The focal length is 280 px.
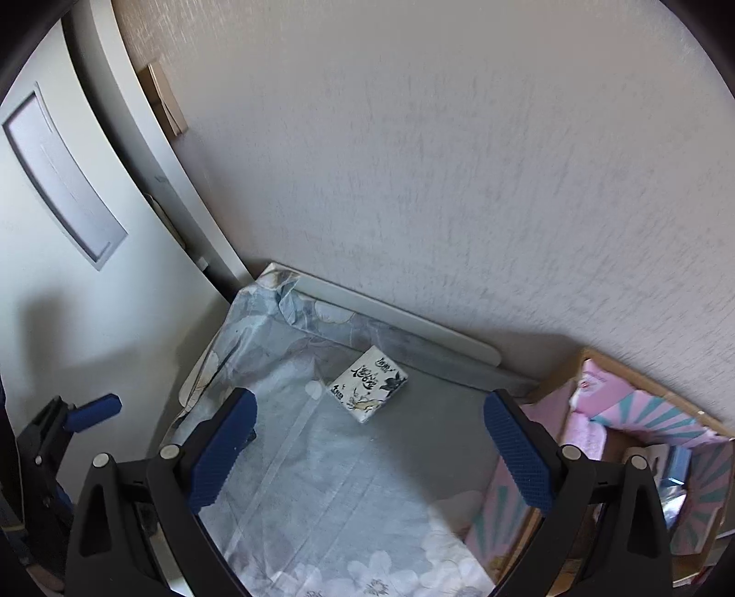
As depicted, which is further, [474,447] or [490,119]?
[474,447]

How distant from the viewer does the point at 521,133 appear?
0.298 ft

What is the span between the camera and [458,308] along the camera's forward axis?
0.222 metres

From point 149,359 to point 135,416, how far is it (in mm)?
77

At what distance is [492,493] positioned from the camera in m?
0.185

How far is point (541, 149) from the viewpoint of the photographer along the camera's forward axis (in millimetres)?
91

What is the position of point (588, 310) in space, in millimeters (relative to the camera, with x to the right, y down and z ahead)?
(148, 0, 143)

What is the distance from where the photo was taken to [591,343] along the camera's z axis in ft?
0.525

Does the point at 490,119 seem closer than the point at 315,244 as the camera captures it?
Yes

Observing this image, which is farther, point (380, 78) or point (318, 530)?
point (318, 530)

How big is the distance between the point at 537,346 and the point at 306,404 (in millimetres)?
221

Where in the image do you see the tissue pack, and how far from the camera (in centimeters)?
(369, 384), 25.6 centimeters

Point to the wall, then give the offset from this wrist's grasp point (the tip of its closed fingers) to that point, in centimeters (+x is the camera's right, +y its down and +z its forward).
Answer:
(460, 184), offset (5.0, -10.3, 0.3)

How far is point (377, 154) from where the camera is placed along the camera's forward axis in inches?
5.59

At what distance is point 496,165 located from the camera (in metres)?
0.112

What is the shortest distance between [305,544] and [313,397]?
154 millimetres

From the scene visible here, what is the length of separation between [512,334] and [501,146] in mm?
154

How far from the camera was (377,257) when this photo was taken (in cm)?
22.2

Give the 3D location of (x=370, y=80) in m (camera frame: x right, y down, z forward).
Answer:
(0.003, -0.111, 0.103)
